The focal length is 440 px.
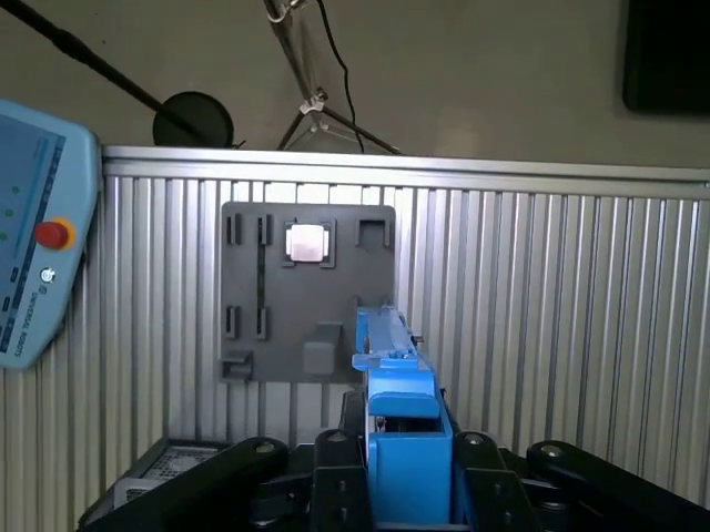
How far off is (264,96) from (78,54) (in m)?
0.610

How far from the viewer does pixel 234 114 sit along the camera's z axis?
1.324 m

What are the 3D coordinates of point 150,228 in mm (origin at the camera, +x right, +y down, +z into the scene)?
(-252, -48, 526)

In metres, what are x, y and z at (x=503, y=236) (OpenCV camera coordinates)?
(0.177, -0.039, 0.526)

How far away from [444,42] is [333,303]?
1.112 meters

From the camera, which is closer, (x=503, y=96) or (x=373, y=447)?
(x=373, y=447)

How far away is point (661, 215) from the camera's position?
20.71 inches

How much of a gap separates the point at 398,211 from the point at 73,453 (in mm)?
508

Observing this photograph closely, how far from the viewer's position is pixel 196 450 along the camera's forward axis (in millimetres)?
523

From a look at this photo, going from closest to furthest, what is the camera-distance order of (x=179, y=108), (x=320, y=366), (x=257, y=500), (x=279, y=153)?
(x=257, y=500), (x=320, y=366), (x=279, y=153), (x=179, y=108)

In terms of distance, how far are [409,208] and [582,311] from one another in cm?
24.7

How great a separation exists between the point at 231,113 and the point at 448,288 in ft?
3.484

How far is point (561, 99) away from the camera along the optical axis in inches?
51.98

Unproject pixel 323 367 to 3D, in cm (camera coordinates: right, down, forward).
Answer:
(-3.0, 8.9, 39.0)

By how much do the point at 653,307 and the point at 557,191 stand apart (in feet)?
0.621

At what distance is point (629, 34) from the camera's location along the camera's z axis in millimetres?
1304

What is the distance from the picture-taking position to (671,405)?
53.7 cm

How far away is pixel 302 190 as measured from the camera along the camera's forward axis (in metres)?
0.525

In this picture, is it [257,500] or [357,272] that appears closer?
[257,500]

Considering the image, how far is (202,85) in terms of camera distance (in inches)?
51.94

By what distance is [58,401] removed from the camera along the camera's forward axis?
1.763 feet

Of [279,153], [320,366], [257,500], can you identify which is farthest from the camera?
[279,153]

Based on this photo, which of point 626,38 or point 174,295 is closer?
point 174,295
